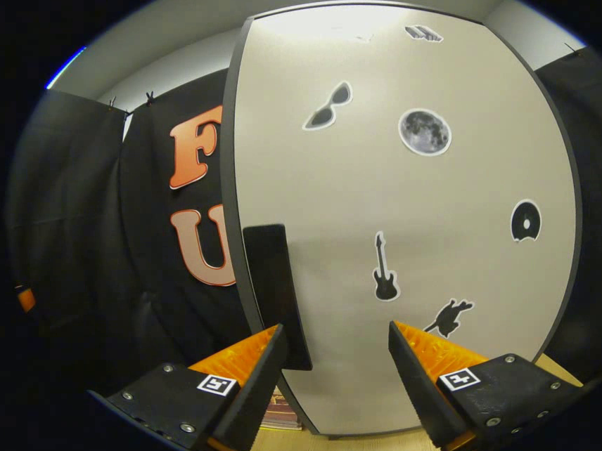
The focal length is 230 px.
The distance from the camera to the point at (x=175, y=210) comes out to 37 inches.
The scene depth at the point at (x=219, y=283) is 37 inches.
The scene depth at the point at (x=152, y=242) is 38 inches.
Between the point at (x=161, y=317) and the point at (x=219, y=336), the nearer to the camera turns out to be the point at (x=161, y=317).
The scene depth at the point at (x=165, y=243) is 38 inches.
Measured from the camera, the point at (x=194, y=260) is 37 inches away.
